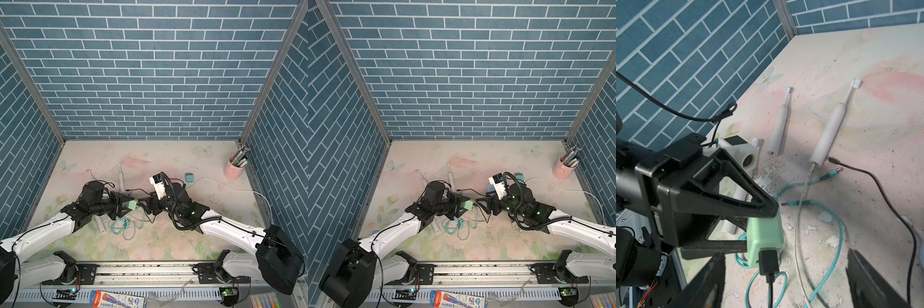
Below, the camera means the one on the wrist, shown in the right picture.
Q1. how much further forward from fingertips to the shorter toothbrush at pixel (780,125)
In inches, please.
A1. 13.6 inches

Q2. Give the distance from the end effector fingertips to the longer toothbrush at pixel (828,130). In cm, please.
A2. 27.1 centimeters

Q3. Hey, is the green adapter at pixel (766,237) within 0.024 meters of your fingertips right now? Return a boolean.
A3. false

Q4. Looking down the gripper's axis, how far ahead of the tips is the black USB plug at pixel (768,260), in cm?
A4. 2.6 centimeters

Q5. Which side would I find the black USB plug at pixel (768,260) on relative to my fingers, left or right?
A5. left

